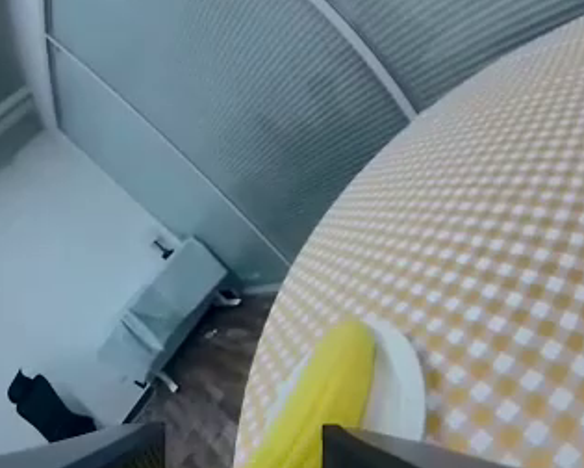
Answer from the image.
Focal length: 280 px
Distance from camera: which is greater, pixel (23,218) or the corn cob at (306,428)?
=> pixel (23,218)
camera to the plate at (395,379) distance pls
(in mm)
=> 169
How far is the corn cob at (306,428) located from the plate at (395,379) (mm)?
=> 67
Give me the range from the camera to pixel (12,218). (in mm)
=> 1845
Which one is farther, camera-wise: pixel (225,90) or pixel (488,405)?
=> pixel (225,90)
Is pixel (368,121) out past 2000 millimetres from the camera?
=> no
